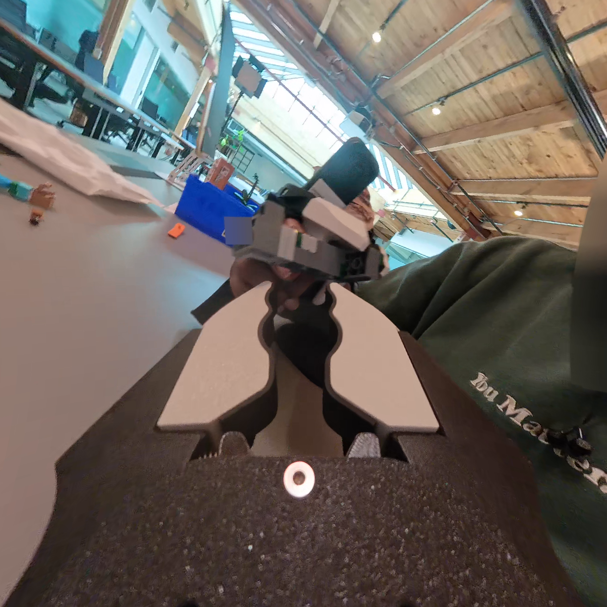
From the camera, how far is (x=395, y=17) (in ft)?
10.086

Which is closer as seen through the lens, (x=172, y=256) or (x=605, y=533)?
(x=605, y=533)

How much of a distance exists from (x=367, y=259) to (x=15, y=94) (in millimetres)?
3573

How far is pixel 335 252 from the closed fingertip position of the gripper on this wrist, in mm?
28

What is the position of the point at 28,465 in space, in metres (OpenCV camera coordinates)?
(-0.122, 0.072, 0.113)

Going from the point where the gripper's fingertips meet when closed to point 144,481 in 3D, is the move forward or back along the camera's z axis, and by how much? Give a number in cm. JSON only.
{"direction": "back", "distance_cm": 9.2}

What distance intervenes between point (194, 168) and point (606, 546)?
133.4 cm

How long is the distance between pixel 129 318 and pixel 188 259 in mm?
215

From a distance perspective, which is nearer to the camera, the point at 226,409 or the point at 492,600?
the point at 492,600

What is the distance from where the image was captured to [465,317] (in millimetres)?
336

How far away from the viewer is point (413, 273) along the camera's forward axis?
0.442 metres

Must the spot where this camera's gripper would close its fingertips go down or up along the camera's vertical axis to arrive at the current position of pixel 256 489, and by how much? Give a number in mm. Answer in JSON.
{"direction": "down", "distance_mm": 44}

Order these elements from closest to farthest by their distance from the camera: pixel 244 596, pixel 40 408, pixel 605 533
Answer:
pixel 244 596
pixel 40 408
pixel 605 533

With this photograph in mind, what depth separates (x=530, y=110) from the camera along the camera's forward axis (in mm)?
3023

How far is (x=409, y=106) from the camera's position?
14.022 feet

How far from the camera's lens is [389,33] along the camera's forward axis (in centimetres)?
332.9

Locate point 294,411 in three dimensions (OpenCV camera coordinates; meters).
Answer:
(-0.009, 0.108, 0.256)

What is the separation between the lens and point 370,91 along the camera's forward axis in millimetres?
4074

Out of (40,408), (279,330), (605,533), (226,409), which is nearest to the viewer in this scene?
(226,409)

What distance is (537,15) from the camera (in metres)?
1.869

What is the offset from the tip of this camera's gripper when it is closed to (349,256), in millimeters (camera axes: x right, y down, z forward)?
(28, -18, 3)

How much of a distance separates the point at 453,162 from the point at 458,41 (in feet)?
8.576

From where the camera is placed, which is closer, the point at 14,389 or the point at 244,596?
the point at 244,596

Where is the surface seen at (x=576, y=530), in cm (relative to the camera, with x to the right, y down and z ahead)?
(18.4, 15.3, 17.1)

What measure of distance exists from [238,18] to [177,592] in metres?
6.721

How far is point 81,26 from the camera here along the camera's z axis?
426.0cm

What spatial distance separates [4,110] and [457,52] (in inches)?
169.31
